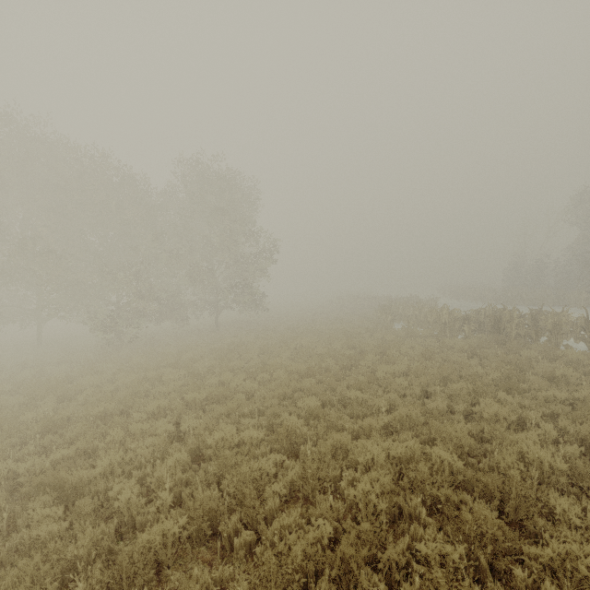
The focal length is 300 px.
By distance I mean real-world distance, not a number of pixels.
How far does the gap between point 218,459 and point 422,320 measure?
1767 cm

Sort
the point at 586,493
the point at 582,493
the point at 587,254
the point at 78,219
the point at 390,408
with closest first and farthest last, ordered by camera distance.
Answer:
the point at 582,493 < the point at 586,493 < the point at 390,408 < the point at 78,219 < the point at 587,254

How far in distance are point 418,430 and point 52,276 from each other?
21.6 metres

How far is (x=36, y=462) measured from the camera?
630 centimetres

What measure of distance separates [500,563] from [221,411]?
21.1ft

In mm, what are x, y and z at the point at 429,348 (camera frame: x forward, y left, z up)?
(13336, -6064, -2438)

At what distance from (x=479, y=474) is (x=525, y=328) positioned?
12.5 m

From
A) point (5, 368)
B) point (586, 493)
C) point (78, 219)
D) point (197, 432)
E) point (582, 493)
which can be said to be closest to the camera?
point (582, 493)

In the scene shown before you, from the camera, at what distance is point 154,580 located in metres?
3.89

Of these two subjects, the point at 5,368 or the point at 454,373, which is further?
the point at 5,368

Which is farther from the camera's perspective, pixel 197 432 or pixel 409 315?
pixel 409 315

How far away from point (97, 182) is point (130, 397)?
16586mm

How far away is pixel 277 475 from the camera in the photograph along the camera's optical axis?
6012 millimetres

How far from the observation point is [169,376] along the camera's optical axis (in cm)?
1177

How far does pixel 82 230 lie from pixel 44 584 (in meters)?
21.3

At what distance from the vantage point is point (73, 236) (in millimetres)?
21266

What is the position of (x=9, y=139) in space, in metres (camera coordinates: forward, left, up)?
(19.41, 18.77, 10.22)

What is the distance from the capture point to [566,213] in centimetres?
2983

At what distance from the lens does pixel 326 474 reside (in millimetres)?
5203

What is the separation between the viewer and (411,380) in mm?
9531

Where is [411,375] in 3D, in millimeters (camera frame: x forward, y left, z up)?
(10336, -4086, -2826)

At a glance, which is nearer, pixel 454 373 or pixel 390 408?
pixel 390 408
